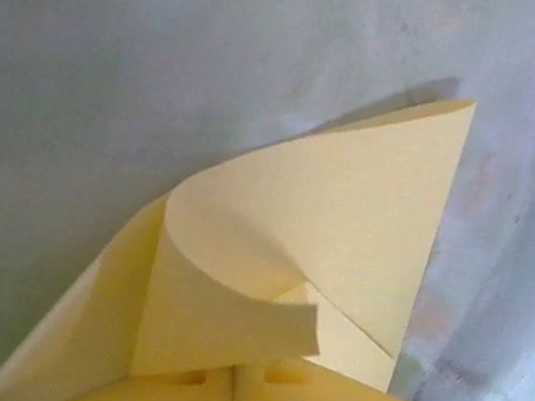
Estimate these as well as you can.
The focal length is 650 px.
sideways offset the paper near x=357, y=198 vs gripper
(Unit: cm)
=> The lateral move that lines the hand up with the paper near x=357, y=198 is 2 centimetres to the right.
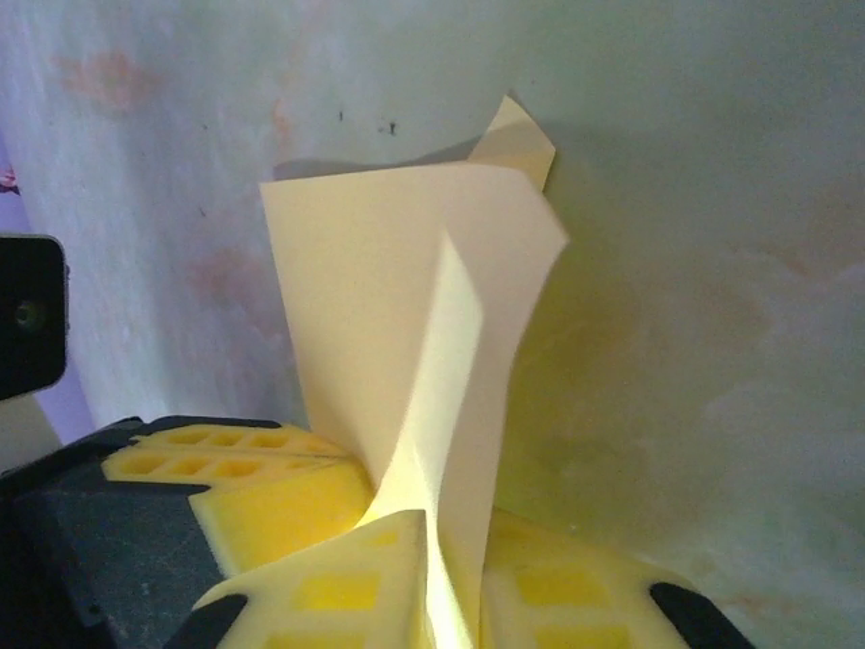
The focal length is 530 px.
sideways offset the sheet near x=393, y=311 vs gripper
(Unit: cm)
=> The lateral move that lines the hand up with the sheet near x=393, y=311 is 1 centimetre to the left.
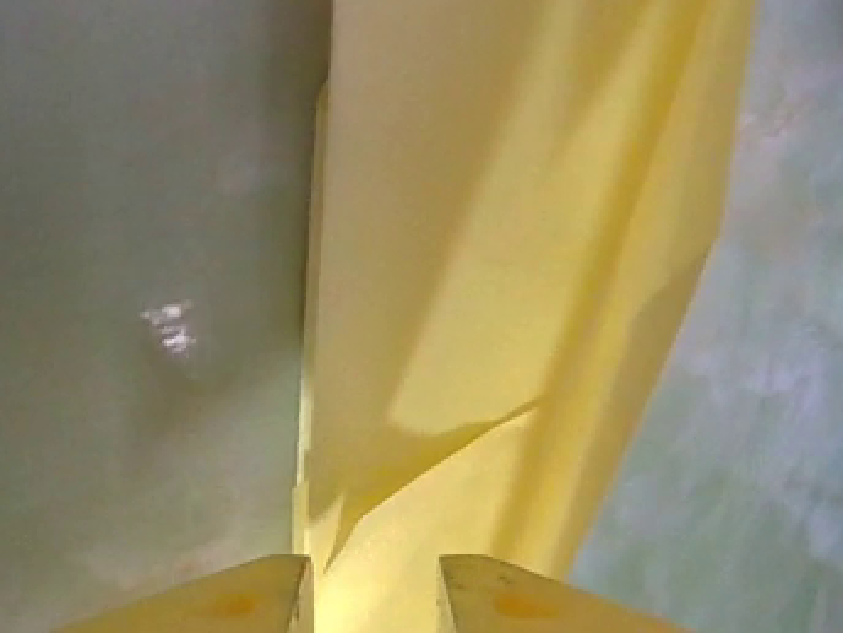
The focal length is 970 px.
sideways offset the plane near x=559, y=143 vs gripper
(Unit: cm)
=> The lateral move that lines the hand up with the plane near x=559, y=143 is 2 centimetres to the right.
